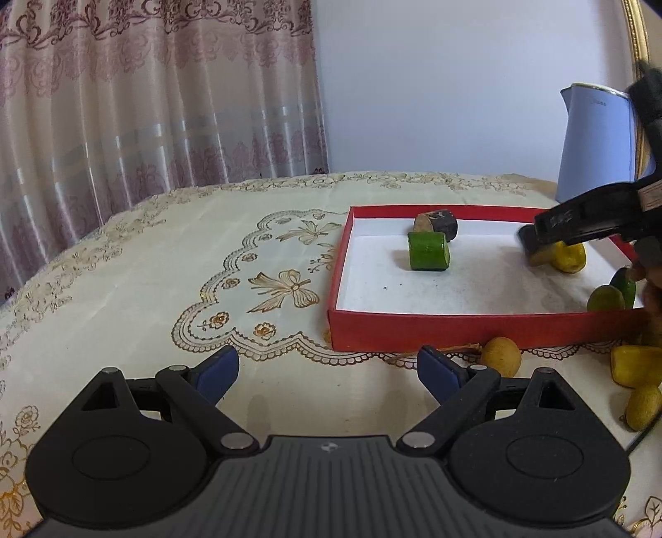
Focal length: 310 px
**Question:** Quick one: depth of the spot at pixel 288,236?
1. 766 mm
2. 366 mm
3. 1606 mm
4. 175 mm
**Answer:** 2

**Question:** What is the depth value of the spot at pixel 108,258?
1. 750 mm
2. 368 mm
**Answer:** 2

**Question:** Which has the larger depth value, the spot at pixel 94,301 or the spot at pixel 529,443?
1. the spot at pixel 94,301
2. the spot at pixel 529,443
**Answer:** 1

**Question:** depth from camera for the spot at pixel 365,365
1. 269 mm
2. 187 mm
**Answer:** 2

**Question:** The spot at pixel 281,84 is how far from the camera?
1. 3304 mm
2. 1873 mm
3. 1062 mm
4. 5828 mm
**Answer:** 3

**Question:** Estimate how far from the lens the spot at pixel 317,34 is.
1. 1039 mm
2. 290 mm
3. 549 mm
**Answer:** 1

